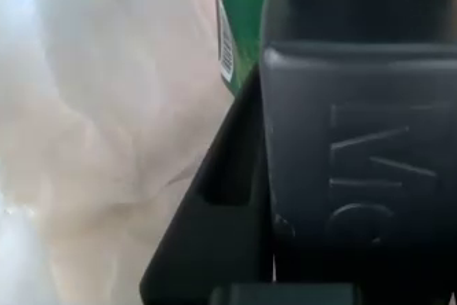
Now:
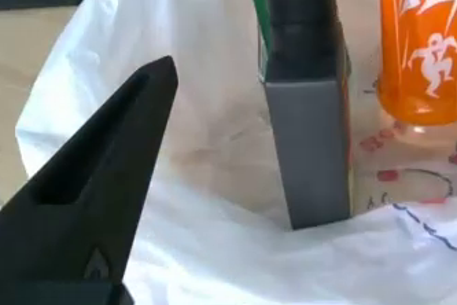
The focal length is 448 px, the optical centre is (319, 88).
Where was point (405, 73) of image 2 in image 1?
out of view
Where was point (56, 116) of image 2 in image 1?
out of view
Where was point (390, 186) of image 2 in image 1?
out of view
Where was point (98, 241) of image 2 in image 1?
on the gripper
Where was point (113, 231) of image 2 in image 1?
on the gripper
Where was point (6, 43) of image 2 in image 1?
out of view
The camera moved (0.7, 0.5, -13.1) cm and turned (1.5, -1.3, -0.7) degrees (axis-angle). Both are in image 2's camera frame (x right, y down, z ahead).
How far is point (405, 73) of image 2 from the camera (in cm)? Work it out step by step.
Same point in image 1: out of view, so can't triangulate
Depth ≈ 26.1 cm
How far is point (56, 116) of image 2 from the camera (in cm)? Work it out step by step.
Same point in image 1: out of view, so can't triangulate
Depth ≈ 19.9 cm
